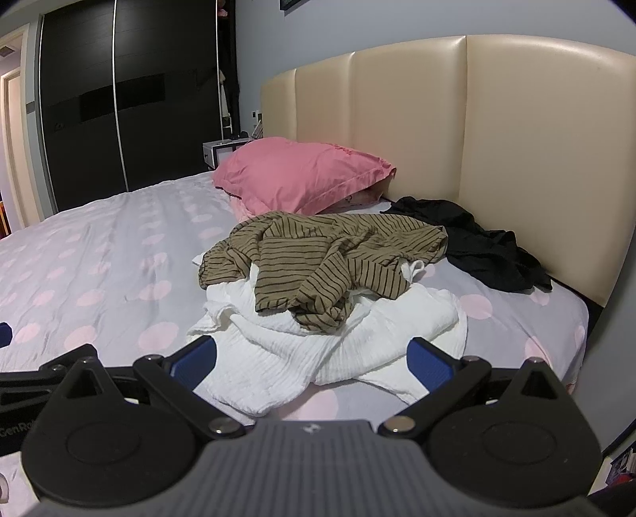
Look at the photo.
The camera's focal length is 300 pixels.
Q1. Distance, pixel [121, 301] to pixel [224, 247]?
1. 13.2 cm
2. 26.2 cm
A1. 2

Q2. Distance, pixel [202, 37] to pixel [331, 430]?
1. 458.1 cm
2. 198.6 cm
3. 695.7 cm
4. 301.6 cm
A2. 4

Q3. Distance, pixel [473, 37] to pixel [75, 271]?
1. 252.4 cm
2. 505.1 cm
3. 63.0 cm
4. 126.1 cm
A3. 4

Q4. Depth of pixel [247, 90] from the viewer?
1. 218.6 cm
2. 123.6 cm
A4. 1

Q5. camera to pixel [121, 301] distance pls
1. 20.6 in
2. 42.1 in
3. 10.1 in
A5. 1

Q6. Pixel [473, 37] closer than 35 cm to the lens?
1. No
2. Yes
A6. 1

